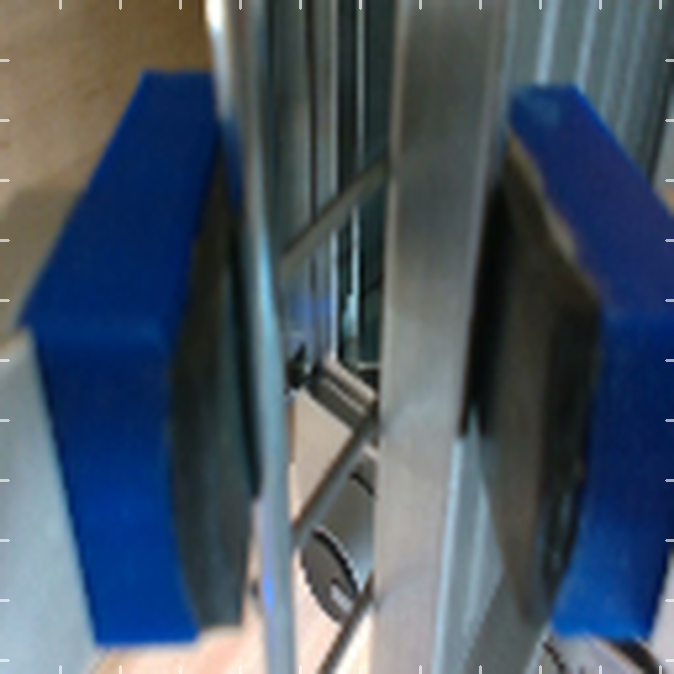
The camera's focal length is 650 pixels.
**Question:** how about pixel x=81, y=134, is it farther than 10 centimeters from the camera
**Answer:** yes

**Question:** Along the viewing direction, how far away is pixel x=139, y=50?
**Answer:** 17.8 centimeters, roughly.

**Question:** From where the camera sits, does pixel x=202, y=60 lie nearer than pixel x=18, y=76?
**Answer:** no

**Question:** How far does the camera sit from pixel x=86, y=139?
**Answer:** 17.3 centimeters, roughly.

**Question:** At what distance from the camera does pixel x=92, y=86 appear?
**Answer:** Somewhere near 17.0 centimeters.

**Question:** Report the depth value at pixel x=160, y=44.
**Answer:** The camera is 18.3 centimeters from pixel x=160, y=44.

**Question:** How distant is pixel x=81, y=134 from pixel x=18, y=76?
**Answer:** Close to 2.0 centimeters.

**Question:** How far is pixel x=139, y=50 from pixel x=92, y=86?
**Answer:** 1.6 centimeters

